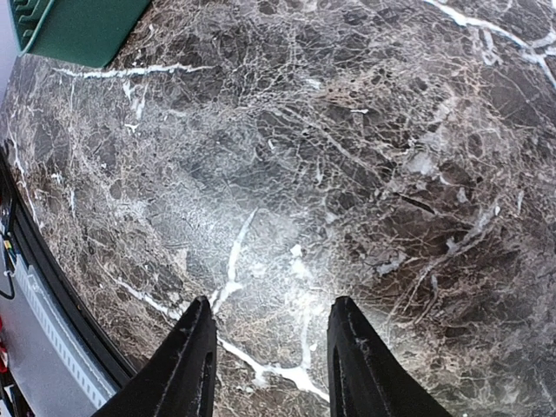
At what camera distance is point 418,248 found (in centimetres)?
12.7

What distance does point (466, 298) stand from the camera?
0.381ft

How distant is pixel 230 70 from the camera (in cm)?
16.8

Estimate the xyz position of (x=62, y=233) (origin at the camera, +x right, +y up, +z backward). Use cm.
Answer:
(-21.5, -2.5, -25.9)

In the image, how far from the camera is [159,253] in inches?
7.65

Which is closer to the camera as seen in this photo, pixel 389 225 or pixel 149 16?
pixel 389 225

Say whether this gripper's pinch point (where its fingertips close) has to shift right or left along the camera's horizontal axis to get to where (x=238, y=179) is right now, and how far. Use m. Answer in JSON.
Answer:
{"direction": "left", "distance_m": 0.019}

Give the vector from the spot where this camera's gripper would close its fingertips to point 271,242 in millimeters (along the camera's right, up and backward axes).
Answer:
(0, 12, -78)

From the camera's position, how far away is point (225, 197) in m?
0.170

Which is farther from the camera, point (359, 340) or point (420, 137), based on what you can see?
point (420, 137)

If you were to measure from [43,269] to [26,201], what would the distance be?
102 mm

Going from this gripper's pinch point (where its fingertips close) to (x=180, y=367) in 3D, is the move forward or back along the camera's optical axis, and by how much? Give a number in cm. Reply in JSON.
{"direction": "back", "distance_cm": 3.0}

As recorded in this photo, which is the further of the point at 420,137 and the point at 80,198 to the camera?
the point at 80,198

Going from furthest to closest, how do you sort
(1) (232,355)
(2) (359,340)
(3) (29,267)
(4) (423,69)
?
(3) (29,267)
(1) (232,355)
(4) (423,69)
(2) (359,340)

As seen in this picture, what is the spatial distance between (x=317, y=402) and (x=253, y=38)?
0.725ft

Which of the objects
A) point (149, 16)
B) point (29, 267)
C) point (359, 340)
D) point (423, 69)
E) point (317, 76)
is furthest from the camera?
point (29, 267)

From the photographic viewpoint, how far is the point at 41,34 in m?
0.147

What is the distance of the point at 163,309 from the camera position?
19.5 centimetres

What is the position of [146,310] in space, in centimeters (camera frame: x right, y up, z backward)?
(-9.3, -7.6, -20.3)

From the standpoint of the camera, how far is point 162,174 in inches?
7.55

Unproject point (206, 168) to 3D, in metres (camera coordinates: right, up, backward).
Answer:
(-0.038, 0.024, -0.176)

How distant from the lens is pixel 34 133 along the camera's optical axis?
11.87 inches

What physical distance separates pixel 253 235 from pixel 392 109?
0.098m

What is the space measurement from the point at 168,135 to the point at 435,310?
0.190 meters

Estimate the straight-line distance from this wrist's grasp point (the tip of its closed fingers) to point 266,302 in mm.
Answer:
83

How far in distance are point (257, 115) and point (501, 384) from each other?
201 millimetres

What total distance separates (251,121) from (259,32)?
0.191 ft
